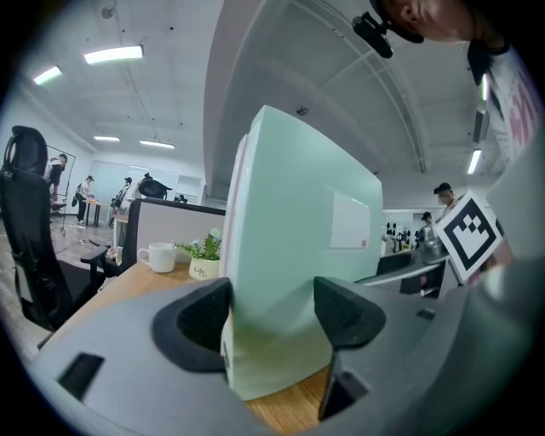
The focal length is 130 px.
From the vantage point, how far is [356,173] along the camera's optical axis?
0.123 meters

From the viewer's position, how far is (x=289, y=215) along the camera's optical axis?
0.308ft

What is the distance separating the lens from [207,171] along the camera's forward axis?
3.192m

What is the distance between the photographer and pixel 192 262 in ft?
1.240

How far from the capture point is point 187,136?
120.38 inches

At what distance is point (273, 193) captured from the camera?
89 millimetres

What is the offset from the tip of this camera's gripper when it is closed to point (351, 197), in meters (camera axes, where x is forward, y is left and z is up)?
(0.008, -0.071, 0.074)

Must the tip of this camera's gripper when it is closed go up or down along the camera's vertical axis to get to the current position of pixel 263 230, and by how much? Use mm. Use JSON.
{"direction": "up", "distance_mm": 45}

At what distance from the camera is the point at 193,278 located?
1.203 feet

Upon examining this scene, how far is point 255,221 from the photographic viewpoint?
84mm

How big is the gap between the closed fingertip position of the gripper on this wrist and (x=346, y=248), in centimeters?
6.8

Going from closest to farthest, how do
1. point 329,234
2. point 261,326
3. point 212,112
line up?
point 261,326, point 329,234, point 212,112

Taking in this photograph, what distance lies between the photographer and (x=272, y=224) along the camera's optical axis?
0.289 feet

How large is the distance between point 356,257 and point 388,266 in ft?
0.430

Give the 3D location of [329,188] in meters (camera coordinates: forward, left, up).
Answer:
(0.107, -0.050, 0.026)

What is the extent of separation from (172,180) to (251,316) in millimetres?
5594

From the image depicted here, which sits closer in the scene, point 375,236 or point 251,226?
point 251,226

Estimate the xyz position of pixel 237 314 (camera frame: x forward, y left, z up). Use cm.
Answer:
(7.4, 2.5, -6.7)

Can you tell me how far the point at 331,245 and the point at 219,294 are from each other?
9.6 centimetres

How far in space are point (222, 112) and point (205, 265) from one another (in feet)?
5.689

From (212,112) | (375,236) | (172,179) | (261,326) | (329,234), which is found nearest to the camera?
(261,326)

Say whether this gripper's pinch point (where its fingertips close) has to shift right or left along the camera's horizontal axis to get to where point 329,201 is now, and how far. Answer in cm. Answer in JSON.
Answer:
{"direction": "right", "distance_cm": 4.1}

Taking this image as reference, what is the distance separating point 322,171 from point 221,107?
171.1 cm

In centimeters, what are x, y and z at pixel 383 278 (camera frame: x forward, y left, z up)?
(10.2, -11.6, -6.5)

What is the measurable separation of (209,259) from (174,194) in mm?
5099

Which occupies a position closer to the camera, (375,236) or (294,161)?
(294,161)

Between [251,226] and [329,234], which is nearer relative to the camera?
[251,226]
